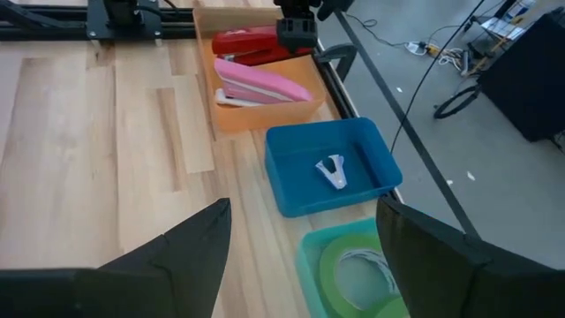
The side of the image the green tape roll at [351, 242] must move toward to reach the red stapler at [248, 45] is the left.
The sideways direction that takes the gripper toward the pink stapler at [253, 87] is left.
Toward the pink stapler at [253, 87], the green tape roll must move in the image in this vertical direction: up.
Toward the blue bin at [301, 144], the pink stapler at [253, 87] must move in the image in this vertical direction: down.
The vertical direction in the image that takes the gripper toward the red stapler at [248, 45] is up.
